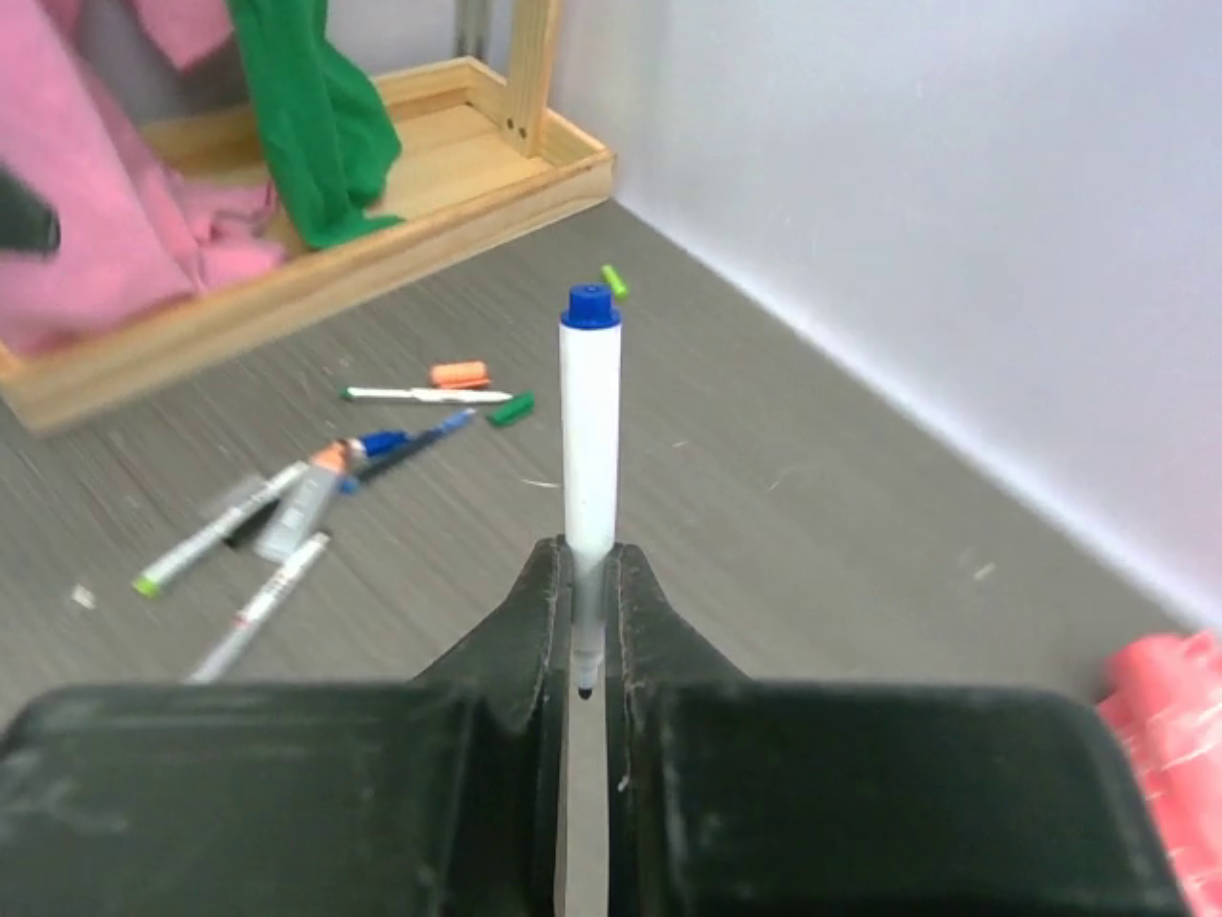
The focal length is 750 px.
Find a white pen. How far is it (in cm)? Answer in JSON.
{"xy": [180, 558], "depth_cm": 45.2}
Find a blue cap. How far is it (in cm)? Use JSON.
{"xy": [592, 300], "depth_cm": 11.6}
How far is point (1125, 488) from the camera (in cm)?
61.7
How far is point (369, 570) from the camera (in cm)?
48.2
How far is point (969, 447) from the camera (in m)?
0.679
